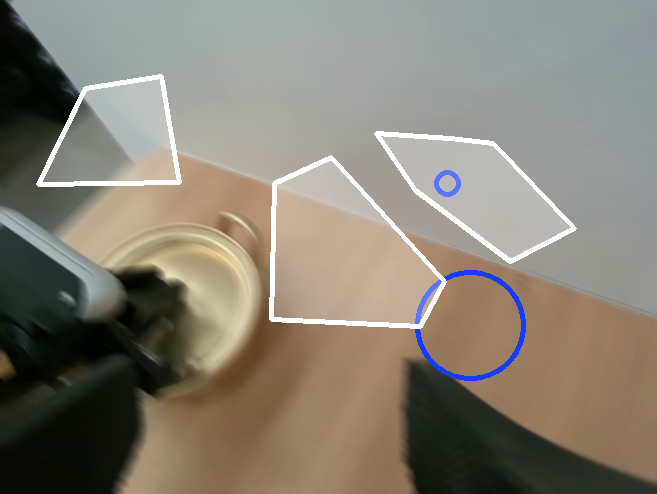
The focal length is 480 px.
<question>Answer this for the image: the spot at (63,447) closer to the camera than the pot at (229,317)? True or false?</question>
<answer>True.</answer>
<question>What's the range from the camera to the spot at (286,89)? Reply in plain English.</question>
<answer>It's about 0.448 m away.</answer>
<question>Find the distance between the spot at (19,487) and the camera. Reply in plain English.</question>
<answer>About 0.072 m from the camera.</answer>
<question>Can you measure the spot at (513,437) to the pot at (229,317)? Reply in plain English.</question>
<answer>~0.368 m</answer>
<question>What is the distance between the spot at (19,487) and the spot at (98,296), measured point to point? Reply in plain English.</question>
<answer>About 0.221 m, straight-line.</answer>
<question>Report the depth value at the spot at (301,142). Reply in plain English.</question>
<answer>Depth: 0.502 m.</answer>
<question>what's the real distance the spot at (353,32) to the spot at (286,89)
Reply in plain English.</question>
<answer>Close to 0.112 m.</answer>
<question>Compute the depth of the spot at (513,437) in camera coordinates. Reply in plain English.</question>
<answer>It's about 0.076 m away.</answer>
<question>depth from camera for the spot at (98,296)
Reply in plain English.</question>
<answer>The spot at (98,296) sits about 0.276 m away.</answer>
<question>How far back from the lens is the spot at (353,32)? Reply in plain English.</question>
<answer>Estimated at 0.352 m.</answer>
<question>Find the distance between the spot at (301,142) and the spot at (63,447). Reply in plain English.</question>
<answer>0.444 m</answer>
